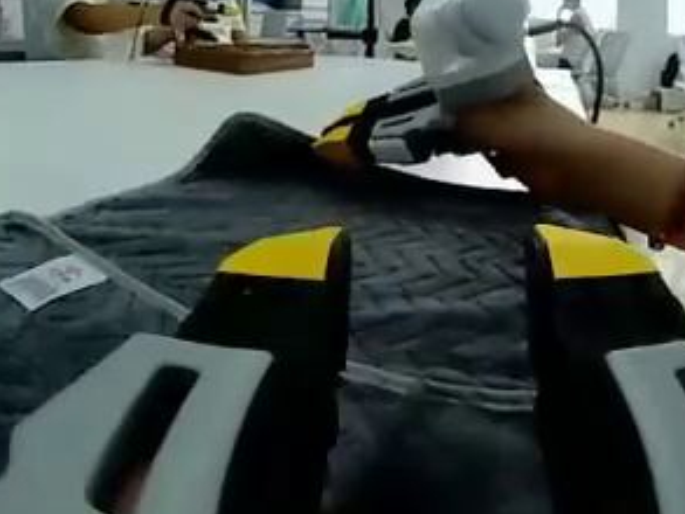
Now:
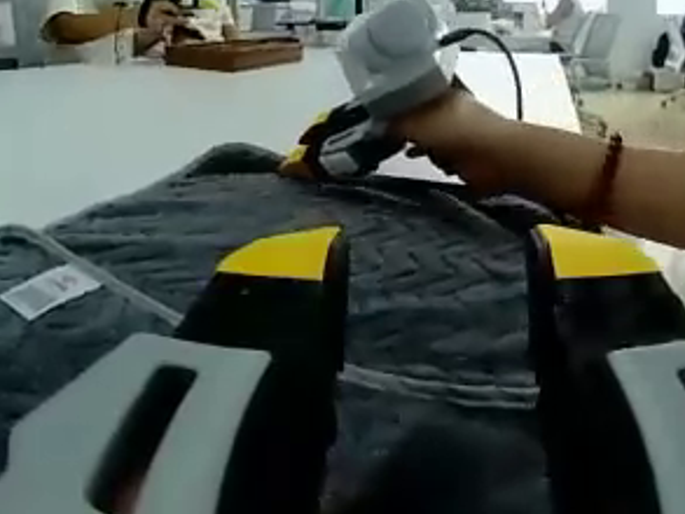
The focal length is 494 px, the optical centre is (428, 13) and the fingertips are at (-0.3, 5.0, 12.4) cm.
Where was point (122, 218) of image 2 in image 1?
[130, 211]
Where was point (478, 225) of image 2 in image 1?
[499, 231]
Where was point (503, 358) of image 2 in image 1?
[525, 363]
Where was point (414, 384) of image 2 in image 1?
[439, 387]
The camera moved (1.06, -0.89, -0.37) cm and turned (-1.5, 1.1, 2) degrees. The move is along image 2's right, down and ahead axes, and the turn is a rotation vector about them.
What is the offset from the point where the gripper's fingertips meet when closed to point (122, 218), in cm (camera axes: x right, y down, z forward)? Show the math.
In image 1: (130, 211)
Lens distortion: too large to triangulate
Depth ≈ 26.7 cm
Right of the camera ≈ -20.8 cm
Down from the camera ≈ 13.9 cm
Offset = (right, down, depth) - fingertips = (-20.8, 13.9, 26.7) - (-0.3, 5.0, 12.4) = (-20.5, 8.9, 14.3) cm
Between the fingers? no
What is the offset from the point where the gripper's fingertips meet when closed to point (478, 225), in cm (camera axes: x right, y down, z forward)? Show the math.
In image 1: (499, 231)
Lens distortion: too large to triangulate
Depth ≈ 30.6 cm
Right of the camera ≈ 3.3 cm
Down from the camera ≈ 14.1 cm
Offset = (right, down, depth) - fingertips = (3.3, 14.1, 30.6) - (-0.3, 5.0, 12.4) = (3.6, 9.1, 18.2) cm
Between the fingers? no
